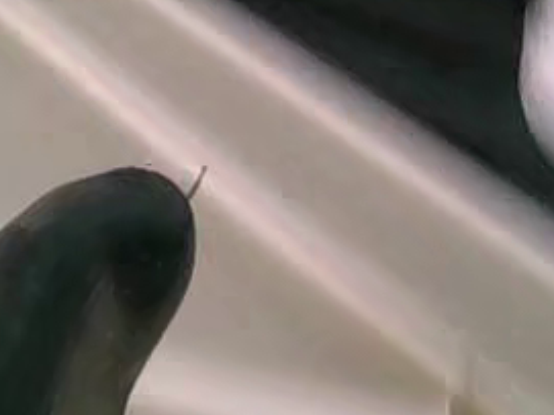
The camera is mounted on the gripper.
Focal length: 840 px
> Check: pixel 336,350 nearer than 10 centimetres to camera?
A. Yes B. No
B
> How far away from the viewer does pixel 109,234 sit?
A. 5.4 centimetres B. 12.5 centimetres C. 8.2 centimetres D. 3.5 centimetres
C
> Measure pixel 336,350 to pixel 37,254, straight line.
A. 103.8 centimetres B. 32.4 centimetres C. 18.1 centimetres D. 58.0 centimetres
C
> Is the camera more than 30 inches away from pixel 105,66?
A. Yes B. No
B
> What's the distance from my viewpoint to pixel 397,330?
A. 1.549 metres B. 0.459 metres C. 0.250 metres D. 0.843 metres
C
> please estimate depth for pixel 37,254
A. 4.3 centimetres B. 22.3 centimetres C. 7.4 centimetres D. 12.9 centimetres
C
